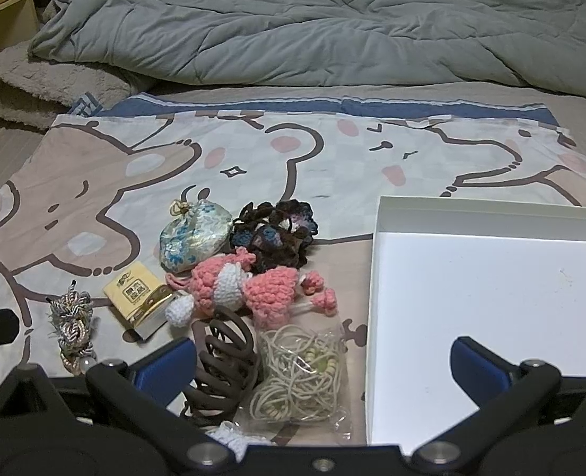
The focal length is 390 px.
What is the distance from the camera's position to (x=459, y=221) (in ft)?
1.352

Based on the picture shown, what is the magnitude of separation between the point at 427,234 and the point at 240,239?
205mm

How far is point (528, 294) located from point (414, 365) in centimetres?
15.0

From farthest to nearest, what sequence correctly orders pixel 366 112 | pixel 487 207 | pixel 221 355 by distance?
pixel 366 112
pixel 487 207
pixel 221 355

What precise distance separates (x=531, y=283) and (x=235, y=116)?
1.667 feet

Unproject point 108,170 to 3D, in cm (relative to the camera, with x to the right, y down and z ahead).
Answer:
(-30.0, -10.8, 58.6)

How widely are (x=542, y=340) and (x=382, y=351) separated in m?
0.159

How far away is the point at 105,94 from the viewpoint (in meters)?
0.747

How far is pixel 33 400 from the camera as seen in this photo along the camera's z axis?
7.1 centimetres

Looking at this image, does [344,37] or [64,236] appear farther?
[344,37]

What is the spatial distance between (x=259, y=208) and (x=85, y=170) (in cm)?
36.9

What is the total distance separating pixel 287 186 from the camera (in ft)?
1.683

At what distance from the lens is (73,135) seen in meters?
0.633

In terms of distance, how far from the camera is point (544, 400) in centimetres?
6.8

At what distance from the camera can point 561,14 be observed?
0.758m

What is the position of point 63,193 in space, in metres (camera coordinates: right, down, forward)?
(-0.371, -0.072, 0.560)

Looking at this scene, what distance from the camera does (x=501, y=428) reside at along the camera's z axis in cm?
5.8

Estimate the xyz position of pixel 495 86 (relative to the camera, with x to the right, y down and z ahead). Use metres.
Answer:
(0.431, -0.332, 0.733)

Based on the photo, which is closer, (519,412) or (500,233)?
(519,412)

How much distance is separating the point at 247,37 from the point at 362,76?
25.7cm

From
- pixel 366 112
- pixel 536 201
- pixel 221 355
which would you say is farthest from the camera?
pixel 366 112

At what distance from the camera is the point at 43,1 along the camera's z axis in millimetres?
889
